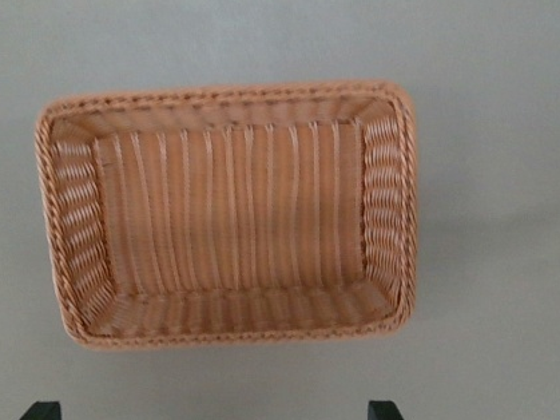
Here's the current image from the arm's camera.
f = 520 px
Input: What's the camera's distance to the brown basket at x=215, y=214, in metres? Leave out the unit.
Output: 0.539
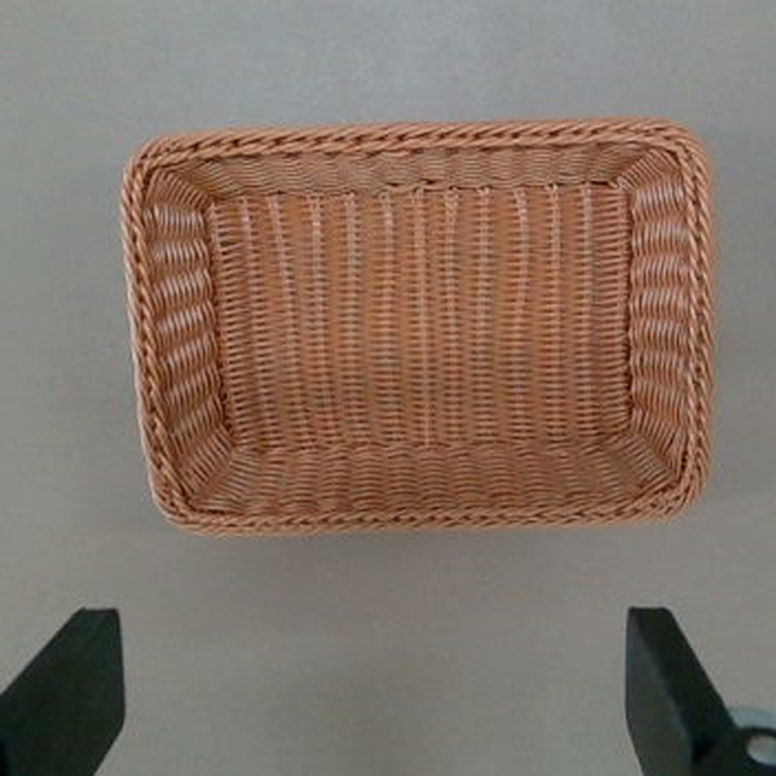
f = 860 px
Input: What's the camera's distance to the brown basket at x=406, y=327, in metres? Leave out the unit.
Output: 0.565
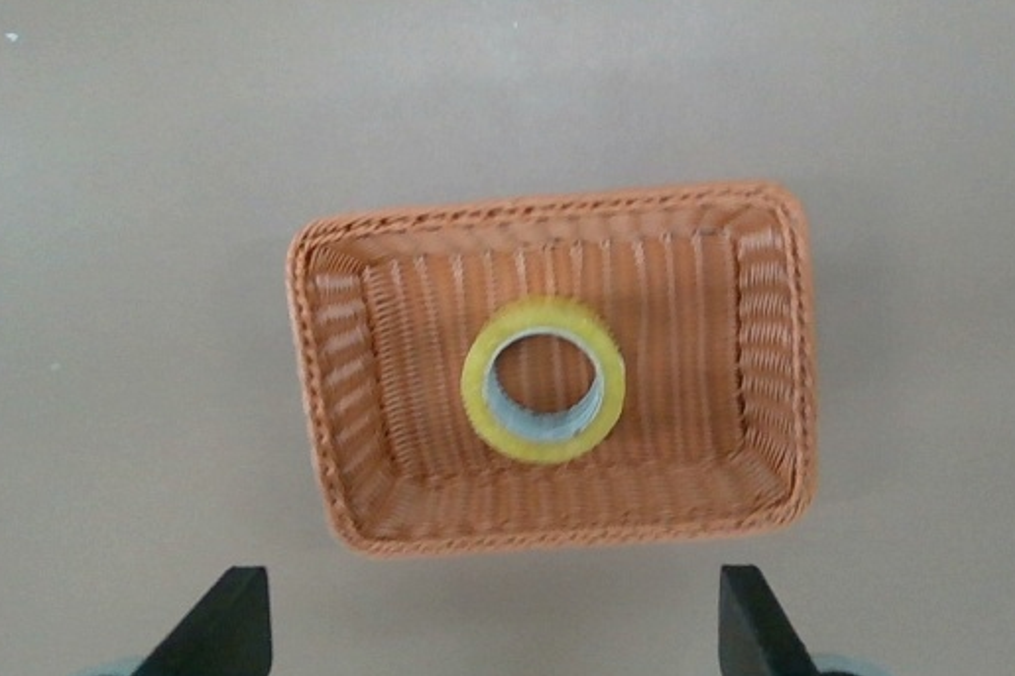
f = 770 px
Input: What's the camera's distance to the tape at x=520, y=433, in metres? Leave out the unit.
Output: 0.542
